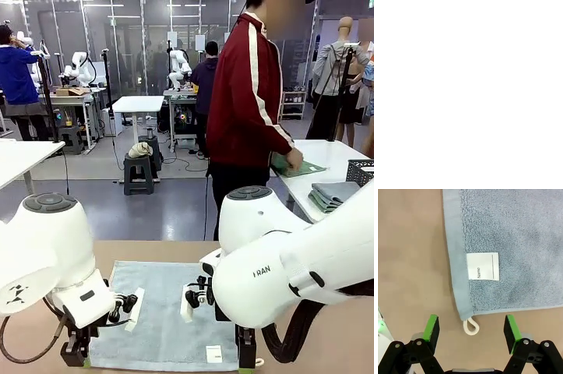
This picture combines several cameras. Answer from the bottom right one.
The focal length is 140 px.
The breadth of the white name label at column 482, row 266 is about 3.4 cm.
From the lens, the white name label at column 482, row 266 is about 15.1 cm away.
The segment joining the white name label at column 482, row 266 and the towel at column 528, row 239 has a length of 5.9 cm.
